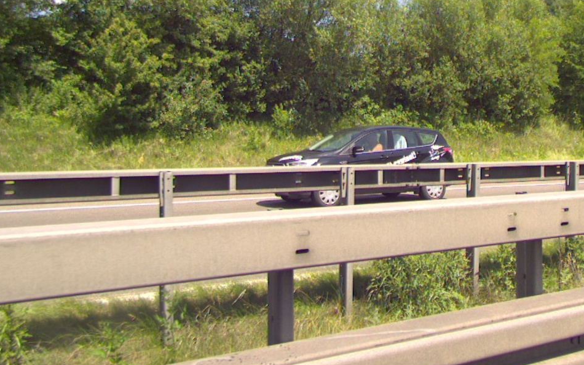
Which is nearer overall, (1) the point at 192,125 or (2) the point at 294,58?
(1) the point at 192,125

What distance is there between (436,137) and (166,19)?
618 inches

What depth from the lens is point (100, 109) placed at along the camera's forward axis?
23.1 metres

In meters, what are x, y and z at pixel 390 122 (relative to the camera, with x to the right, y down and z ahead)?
(4.96, -2.88, 29.99)

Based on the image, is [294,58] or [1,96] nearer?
[1,96]

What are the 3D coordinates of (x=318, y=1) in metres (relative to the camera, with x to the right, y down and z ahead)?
(1.18, -7.79, 26.48)

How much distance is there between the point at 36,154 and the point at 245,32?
10048mm

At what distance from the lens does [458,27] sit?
102ft

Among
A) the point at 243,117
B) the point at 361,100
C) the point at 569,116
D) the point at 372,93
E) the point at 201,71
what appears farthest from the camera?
the point at 569,116

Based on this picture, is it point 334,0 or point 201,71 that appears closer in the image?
point 201,71

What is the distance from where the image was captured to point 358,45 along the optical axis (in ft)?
86.0

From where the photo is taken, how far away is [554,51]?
35.6 m

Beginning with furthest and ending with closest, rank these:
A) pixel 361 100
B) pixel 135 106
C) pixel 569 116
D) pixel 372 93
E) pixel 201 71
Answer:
pixel 569 116
pixel 372 93
pixel 361 100
pixel 201 71
pixel 135 106

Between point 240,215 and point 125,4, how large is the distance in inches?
740

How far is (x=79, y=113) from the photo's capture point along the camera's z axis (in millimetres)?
23720

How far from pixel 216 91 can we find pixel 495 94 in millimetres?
16646

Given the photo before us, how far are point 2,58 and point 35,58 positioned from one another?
4.72ft

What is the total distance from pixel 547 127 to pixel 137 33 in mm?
25175

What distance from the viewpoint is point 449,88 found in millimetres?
32929

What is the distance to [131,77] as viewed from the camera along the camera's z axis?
22598mm

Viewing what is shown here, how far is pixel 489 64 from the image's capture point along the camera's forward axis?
106 feet

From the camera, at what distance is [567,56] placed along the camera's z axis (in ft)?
122

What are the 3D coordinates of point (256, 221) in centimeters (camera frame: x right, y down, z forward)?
(-56, 60, 1003)
